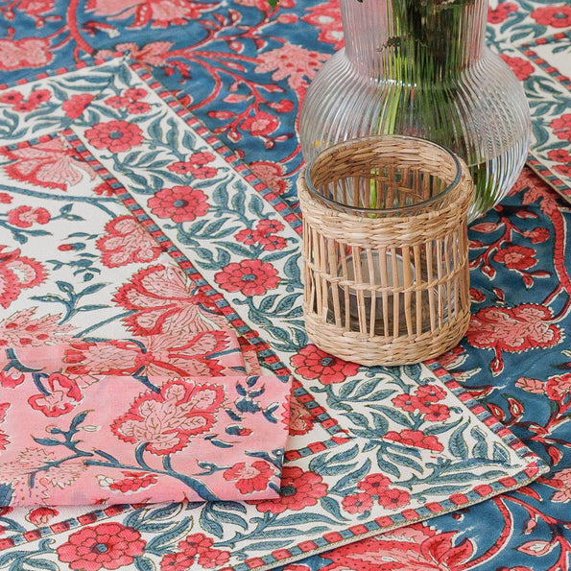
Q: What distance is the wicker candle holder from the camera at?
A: 1.30 m.
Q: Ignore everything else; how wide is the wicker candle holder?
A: 0.10 m.
